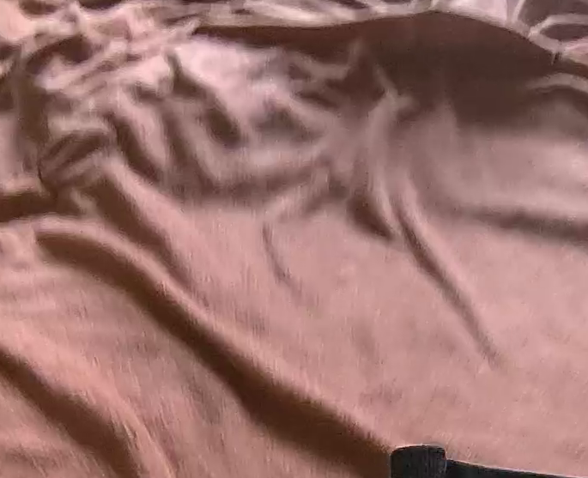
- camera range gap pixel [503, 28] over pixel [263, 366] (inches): 5.9
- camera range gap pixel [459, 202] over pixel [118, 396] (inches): 3.3
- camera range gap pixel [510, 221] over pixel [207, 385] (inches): 2.8
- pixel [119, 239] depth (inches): 9.7
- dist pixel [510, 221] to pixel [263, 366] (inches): 6.0
